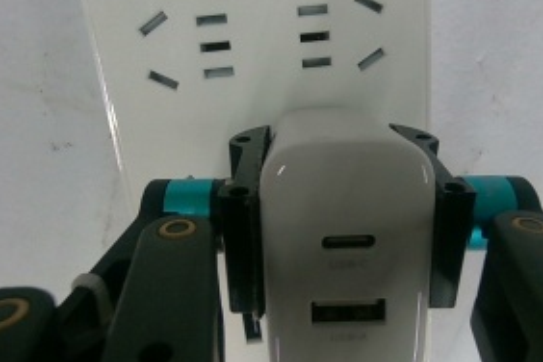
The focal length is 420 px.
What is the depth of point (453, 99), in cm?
14.4
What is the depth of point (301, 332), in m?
0.083
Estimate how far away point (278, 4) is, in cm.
10.3
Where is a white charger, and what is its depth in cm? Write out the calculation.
Location: (349, 178)
Edges: (264, 253), (430, 253)
Span in pixels = 430 - 264 = 166 px
Real span ≈ 3.0 cm
Distance = focal length · real span / span in pixels = 420 · 3.0 / 166 = 7.6 cm
